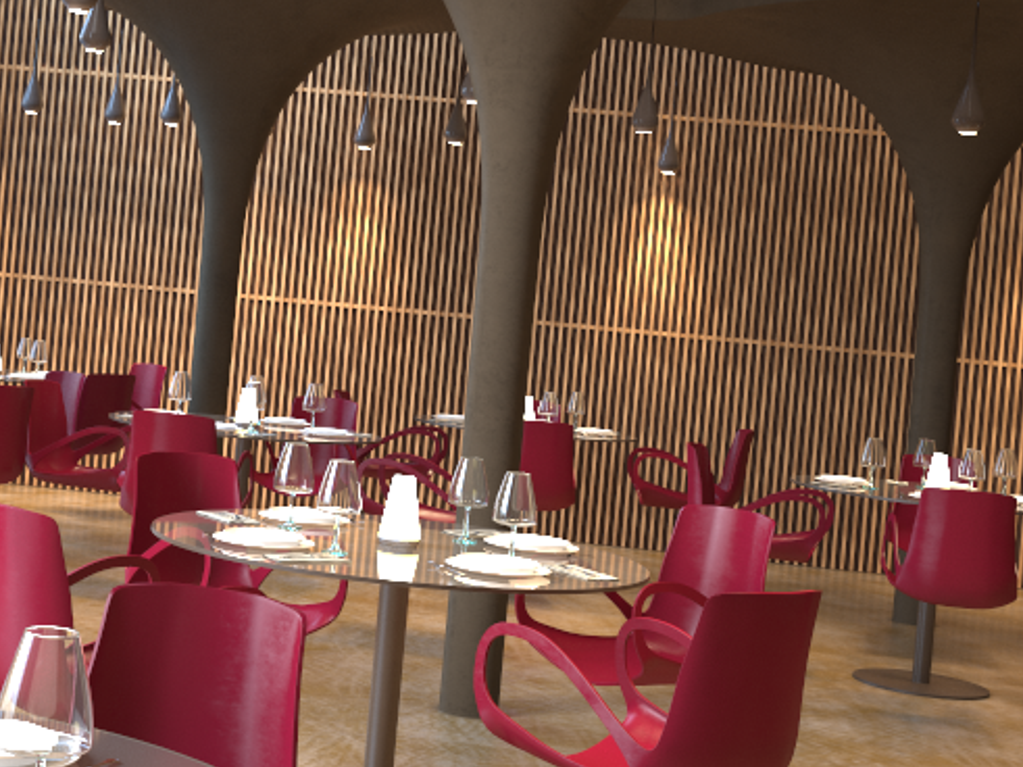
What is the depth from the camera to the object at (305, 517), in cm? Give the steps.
Edge pixels: (261, 518), (347, 518)
Real size parallel to the image plane ≈ 31.0 cm
Apparent size = 347 − 261 = 86 px
Focal length ≈ 1850 px
Distance from the camera = focal length × real size / apparent size = 1850 × 31.0 / 86 = 666.9 cm
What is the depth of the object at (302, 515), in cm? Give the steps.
Edge pixels: (261, 515), (337, 515)
Real size parallel to the image plane ≈ 27.6 cm
Apparent size = 337 − 261 = 76 px
Distance from the camera = focal length × real size / apparent size = 1850 × 27.6 / 76 = 671.8 cm
